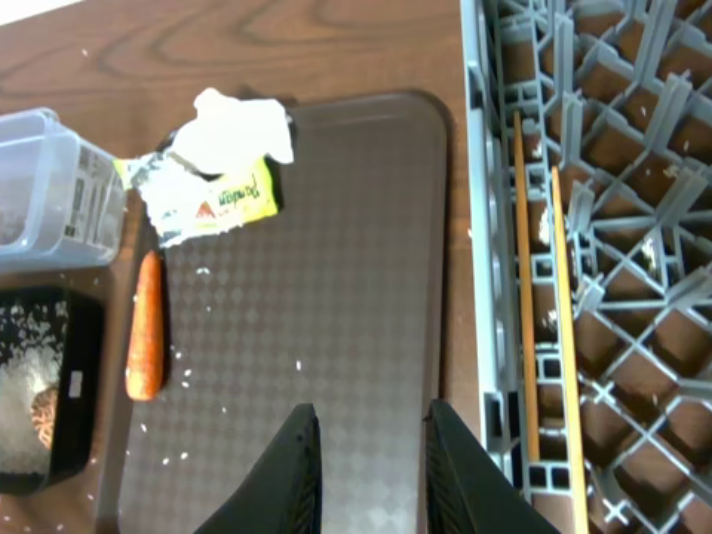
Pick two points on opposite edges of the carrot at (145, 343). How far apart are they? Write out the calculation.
Actual span: about 13.5 cm
Opposite edges: (143, 400), (150, 252)
Span in the image = sqrt((150 - 143)^2 + (400 - 252)^2) = 148 px
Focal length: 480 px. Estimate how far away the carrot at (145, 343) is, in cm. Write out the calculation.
Distance from the camera = focal length * actual span / span in the image = 480 * 13.5 / 148 = 43.8 cm
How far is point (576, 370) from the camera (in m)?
0.31
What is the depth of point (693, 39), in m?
0.32
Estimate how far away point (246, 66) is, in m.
0.48
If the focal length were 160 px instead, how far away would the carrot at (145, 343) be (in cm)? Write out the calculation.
Distance from the camera = focal length * actual span / span in the image = 160 * 13.5 / 148 = 14.6 cm
